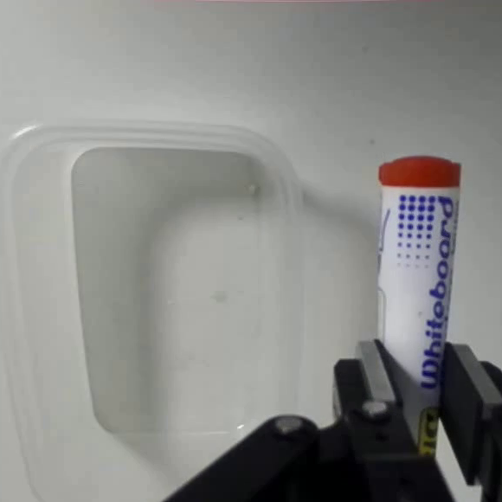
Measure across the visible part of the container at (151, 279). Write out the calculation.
Physical size: about 13.7 cm
Edges: (0, 323), (300, 323)
Size in the image = 300 - 0 = 300 px
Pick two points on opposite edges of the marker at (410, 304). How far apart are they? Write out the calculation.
Physical size: about 1.8 cm
Edges: (378, 304), (448, 305)
Size in the image = sqrt((448 - 378)^2 + (305 - 304)^2) = 70 px
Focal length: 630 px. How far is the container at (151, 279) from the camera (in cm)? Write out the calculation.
Distance from the camera = focal length * physical size / size in the image = 630 * 13.7 / 300 = 28.8 cm
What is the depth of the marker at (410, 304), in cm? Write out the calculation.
Distance from the camera = focal length * physical size / size in the image = 630 * 1.8 / 70 = 16.2 cm
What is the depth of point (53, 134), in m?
0.259
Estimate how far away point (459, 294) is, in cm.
30.7
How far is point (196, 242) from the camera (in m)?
0.283
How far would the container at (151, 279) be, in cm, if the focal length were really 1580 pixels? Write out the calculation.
Distance from the camera = focal length * physical size / size in the image = 1580 * 13.7 / 300 = 72.2 cm
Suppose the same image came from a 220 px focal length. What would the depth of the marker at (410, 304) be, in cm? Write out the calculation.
Distance from the camera = focal length * physical size / size in the image = 220 * 1.8 / 70 = 5.7 cm
